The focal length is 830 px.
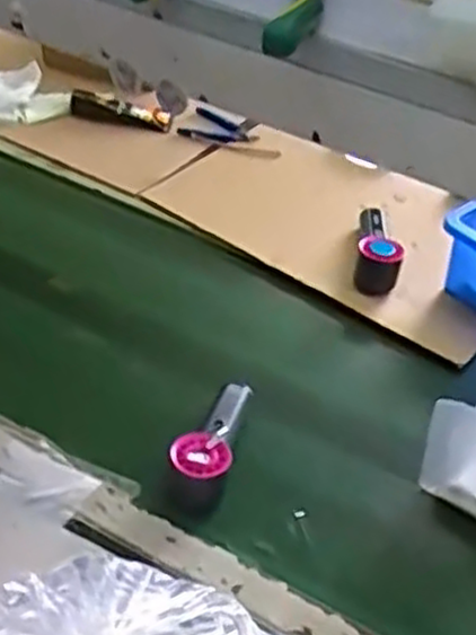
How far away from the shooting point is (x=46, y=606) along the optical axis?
21.26 inches

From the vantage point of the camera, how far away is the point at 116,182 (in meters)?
1.27

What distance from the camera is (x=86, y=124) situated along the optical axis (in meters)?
1.26

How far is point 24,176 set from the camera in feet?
4.13

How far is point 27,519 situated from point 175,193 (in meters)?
0.65

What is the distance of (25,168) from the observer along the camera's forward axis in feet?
4.12

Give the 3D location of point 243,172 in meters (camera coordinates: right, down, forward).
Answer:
(0.008, -0.219, 1.266)

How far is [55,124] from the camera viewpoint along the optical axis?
1257 millimetres

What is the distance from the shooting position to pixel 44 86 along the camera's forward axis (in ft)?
4.41

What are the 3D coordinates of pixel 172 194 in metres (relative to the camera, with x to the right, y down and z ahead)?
(-0.101, -0.187, 1.282)

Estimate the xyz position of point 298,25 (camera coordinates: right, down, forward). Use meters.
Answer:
(0.029, -0.142, 0.409)

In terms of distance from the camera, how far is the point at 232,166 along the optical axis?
126.0 centimetres

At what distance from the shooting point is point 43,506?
0.77 meters
